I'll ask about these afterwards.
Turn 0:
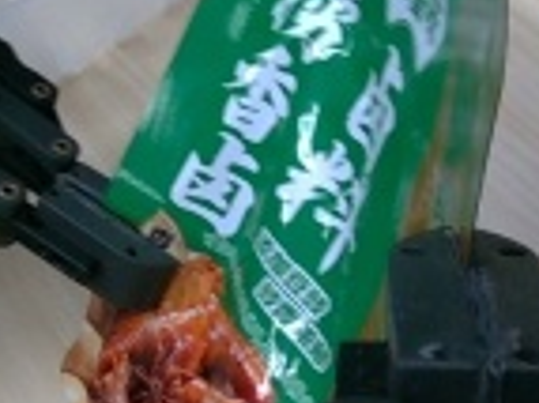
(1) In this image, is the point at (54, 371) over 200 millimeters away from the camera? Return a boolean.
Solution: True
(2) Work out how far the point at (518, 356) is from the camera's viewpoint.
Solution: 75 millimeters
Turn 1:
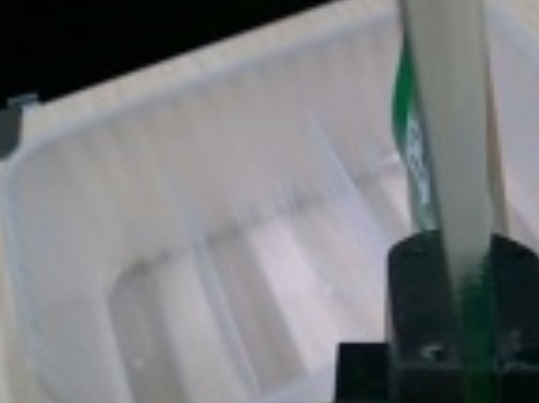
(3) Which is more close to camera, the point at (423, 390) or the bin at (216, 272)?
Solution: The point at (423, 390)
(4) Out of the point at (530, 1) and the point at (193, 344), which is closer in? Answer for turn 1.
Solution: The point at (193, 344)
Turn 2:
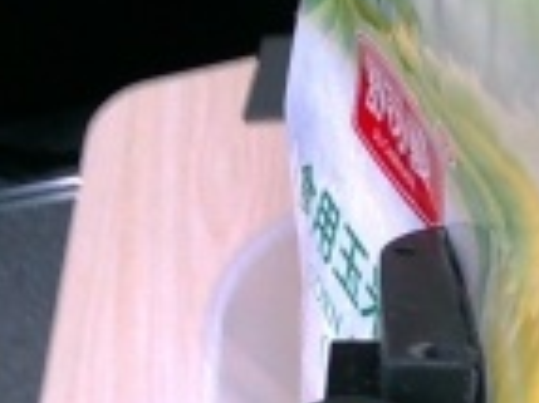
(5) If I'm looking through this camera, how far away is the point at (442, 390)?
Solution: 76 millimeters
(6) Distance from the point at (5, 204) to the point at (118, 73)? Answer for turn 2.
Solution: 378 millimeters
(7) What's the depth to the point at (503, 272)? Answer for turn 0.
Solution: 93 millimeters
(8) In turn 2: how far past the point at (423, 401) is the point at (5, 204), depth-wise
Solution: 1222 millimeters
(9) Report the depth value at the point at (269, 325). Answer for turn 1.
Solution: 396 millimeters
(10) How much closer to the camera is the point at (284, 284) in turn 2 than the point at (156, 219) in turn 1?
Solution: 133 millimeters
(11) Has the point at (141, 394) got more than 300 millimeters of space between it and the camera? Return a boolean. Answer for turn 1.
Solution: True
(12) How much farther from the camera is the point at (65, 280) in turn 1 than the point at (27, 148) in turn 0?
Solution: 147 millimeters
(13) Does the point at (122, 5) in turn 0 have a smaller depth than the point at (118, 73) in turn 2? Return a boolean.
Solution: True
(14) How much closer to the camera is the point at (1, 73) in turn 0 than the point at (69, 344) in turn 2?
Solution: 47 millimeters
